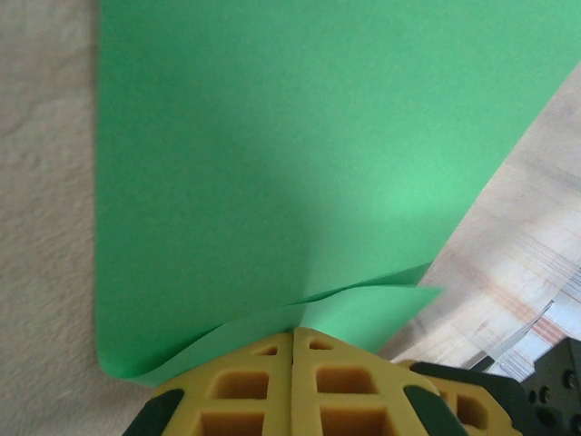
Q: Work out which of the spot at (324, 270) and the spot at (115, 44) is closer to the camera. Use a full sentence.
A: Looking at the spot at (324, 270) and the spot at (115, 44), what sits nearer the lens is the spot at (115, 44).
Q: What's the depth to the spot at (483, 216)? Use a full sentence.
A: In camera coordinates, the spot at (483, 216) has a depth of 0.129 meters.
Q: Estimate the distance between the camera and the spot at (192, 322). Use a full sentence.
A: The spot at (192, 322) sits 0.068 meters from the camera.
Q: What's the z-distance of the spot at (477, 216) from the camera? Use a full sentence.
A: In camera coordinates, the spot at (477, 216) has a depth of 0.126 meters.
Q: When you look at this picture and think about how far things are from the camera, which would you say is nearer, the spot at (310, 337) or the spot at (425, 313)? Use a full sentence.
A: Measured from the camera, the closer of the spot at (310, 337) and the spot at (425, 313) is the spot at (310, 337).
